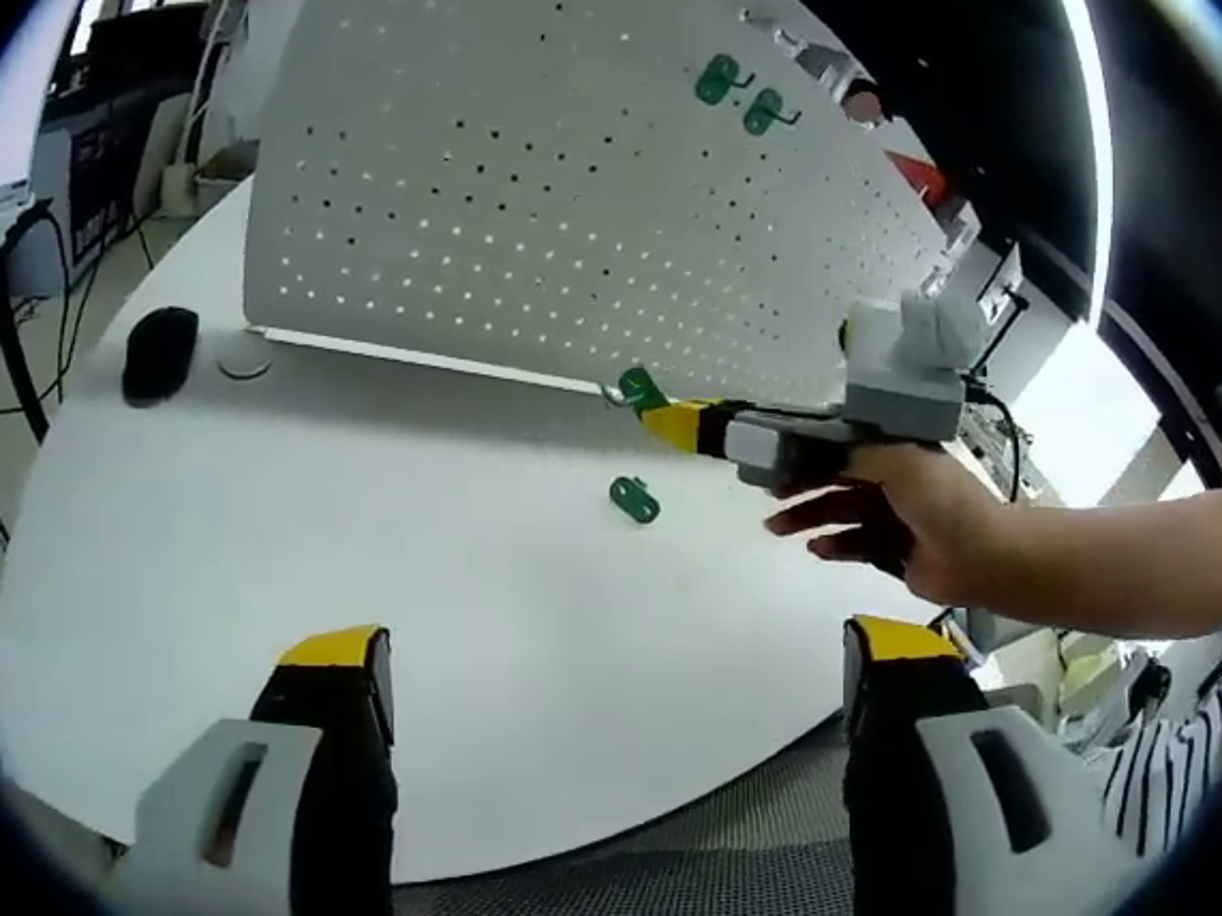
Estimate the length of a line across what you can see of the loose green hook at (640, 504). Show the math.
Real size: about 4.5 cm
Opposite edges: (615, 479), (655, 519)
Size in pixels = sqrt((655 - 615)^2 + (519 - 479)^2) = 57 px
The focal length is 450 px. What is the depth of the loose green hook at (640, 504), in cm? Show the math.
Depth = focal length * real size / size in pixels = 450 * 4.5 / 57 = 35.5 cm
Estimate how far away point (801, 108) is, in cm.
29.4
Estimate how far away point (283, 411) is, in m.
0.265
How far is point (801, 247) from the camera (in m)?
0.408
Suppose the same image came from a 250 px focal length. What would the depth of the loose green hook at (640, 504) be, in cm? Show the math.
Depth = focal length * real size / size in pixels = 250 * 4.5 / 57 = 19.7 cm
